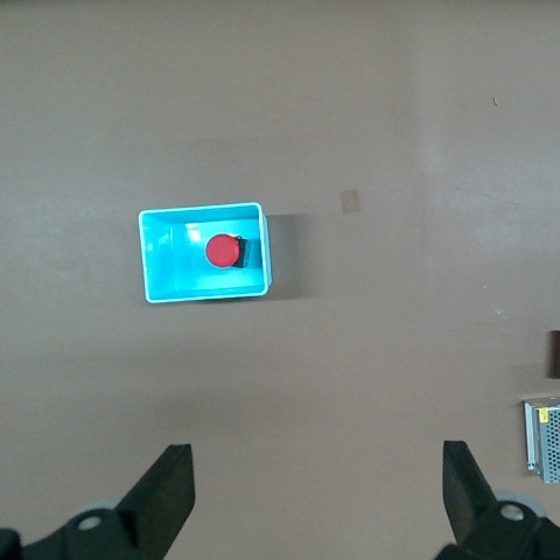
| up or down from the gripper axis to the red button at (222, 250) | Up |
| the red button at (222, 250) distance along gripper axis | 36.2 centimetres |
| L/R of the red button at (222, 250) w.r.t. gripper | Left |
